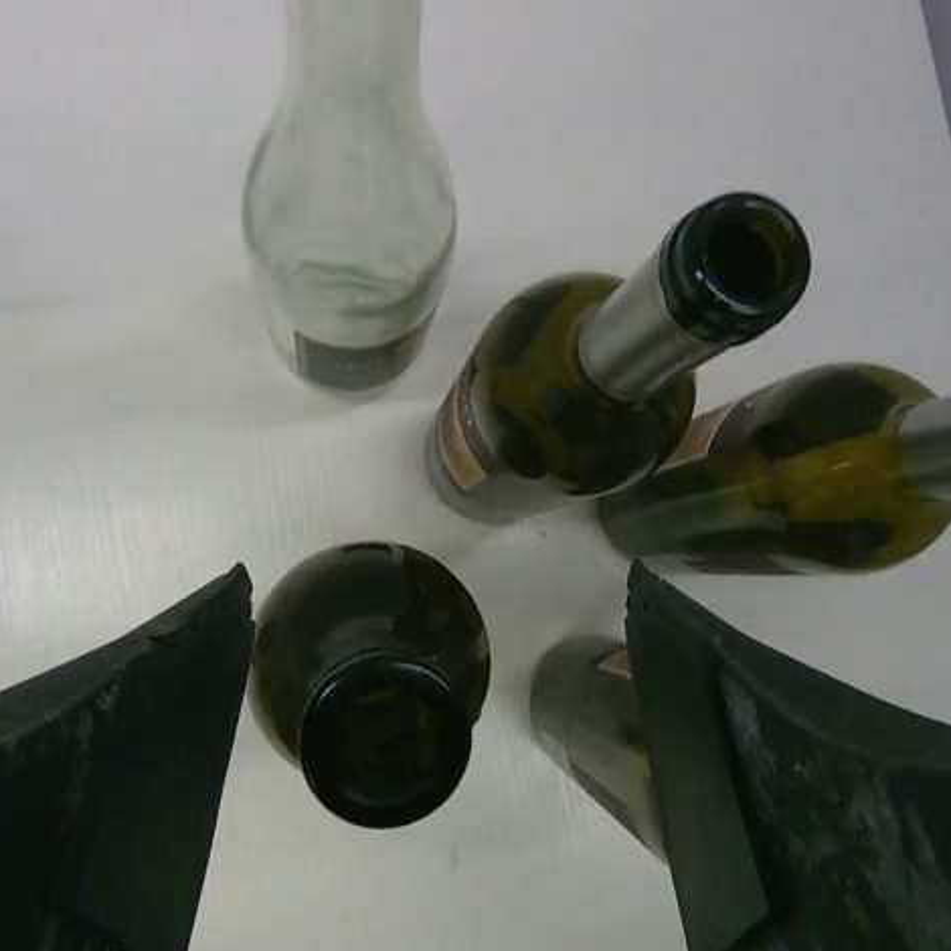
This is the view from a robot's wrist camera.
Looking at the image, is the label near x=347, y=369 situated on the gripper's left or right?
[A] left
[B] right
[A]
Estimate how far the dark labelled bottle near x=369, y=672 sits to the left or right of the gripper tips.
left by 0.4 inches
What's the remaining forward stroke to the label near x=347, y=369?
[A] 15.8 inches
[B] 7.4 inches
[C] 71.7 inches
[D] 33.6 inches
[B]
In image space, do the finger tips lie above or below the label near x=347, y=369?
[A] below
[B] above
[A]
